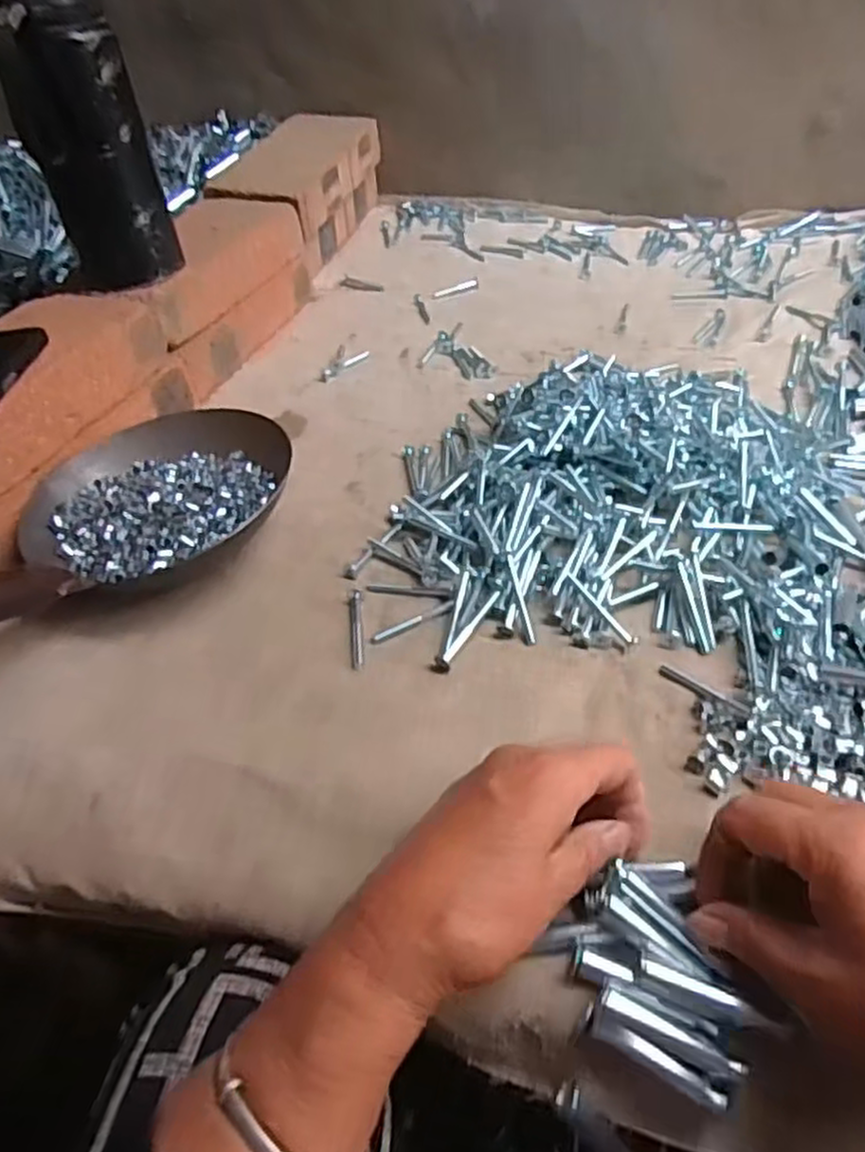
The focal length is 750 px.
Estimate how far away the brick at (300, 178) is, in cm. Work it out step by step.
Edge pixels: (206, 195), (375, 121)
Real size ≈ 21.7 cm
Size in pixels = √((375 − 206)² + (195 − 121)²) = 184 px
Depth = focal length × real size ÷ size in pixels = 750 × 21.7 ÷ 184 = 88.5 cm
